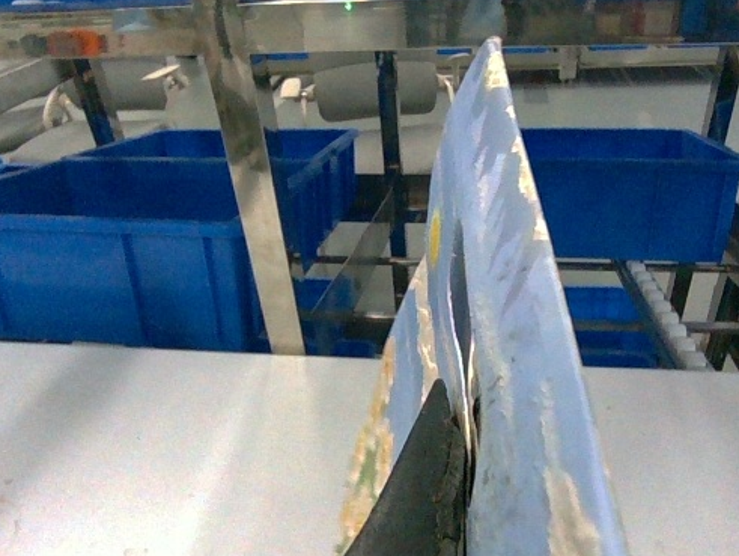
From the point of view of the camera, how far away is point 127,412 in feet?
1.968

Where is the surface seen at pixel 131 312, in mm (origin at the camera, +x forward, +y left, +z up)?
(733, 279, -41)

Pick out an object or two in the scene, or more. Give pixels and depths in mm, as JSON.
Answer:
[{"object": "table", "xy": [97, 458], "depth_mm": 557}, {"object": "glossy pale bag wall", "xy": [495, 262], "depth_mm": 86}]

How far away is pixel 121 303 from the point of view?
0.731 metres

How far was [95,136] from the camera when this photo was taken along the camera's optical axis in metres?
1.353

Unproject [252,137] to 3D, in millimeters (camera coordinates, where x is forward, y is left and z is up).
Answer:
(506, 97, 117)

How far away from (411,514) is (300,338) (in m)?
0.563

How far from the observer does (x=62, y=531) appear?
0.500 m

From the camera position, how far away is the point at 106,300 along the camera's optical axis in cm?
73.5

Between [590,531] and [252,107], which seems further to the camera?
[252,107]

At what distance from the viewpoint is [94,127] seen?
4.385ft

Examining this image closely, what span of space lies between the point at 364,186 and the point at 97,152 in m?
0.513

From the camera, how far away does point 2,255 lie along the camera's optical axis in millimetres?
737

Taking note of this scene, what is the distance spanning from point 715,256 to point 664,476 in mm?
582

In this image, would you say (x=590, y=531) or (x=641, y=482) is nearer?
(x=590, y=531)

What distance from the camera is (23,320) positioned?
0.775m

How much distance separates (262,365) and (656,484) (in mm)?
379

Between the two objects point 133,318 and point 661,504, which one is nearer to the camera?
point 661,504
